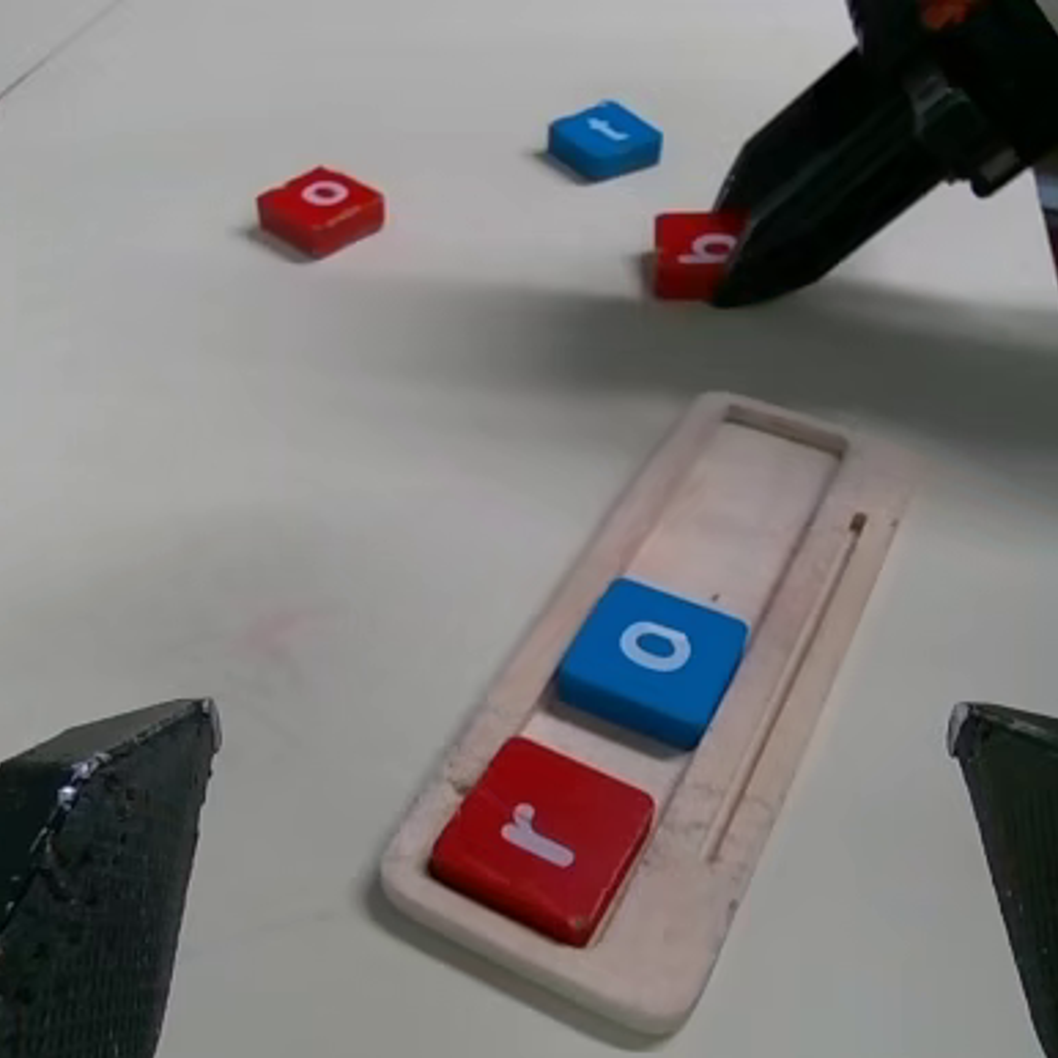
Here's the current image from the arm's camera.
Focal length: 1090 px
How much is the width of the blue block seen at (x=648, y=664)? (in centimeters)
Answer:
3.4 centimeters.
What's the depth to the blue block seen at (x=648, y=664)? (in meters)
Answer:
0.230 meters.
